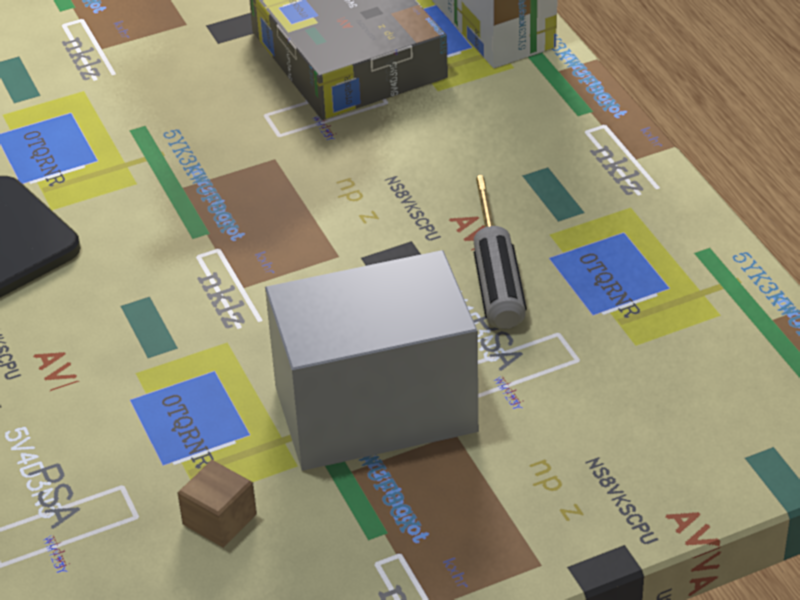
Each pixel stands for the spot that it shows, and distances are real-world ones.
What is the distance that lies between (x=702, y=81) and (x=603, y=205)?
1399 millimetres

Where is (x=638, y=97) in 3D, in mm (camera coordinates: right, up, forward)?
(264, 224, 2310)

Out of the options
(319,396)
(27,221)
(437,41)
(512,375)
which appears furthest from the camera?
(437,41)

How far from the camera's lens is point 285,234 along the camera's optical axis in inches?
37.68

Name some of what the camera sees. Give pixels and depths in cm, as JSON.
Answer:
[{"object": "cube", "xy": [217, 503], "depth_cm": 81.1}, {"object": "block", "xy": [374, 359], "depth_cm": 81.8}]

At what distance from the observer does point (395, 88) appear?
102.6cm

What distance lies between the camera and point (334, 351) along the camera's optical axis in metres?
0.816

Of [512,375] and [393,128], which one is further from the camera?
[393,128]

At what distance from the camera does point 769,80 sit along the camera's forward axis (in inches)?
91.52

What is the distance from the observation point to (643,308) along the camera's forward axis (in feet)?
2.998

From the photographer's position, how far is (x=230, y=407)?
2.882 ft

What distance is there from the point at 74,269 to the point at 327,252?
0.115 meters

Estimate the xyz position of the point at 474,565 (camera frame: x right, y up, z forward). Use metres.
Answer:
(0.029, -0.103, 0.812)

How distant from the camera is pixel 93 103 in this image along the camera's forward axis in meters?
1.033

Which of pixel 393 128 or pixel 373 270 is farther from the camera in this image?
pixel 393 128

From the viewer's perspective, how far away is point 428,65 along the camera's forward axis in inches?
40.41

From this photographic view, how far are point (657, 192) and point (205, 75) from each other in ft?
0.784

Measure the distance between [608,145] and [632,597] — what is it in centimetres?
26.3
